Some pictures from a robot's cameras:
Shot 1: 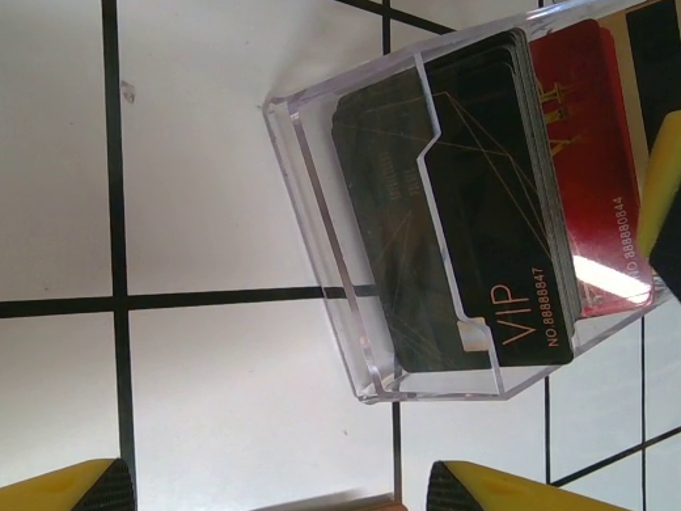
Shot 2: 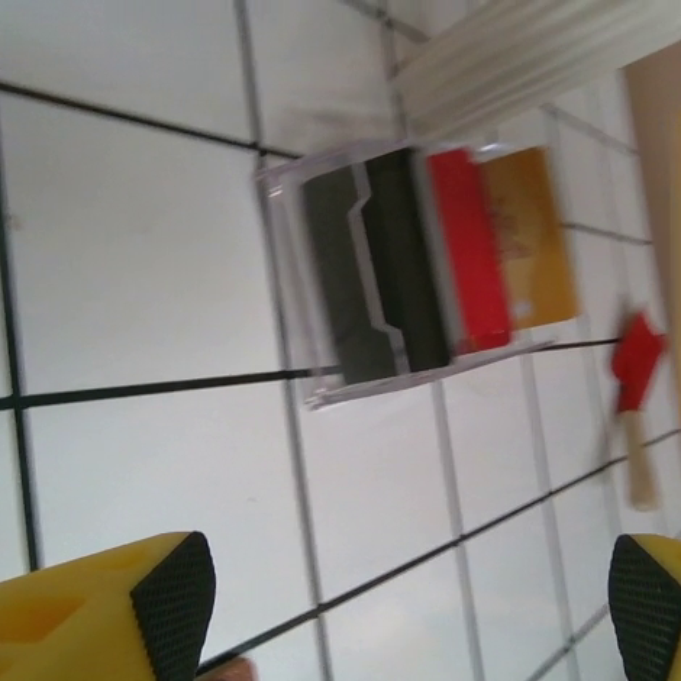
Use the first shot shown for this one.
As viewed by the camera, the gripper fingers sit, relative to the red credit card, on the left.
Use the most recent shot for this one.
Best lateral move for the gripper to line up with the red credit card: right.
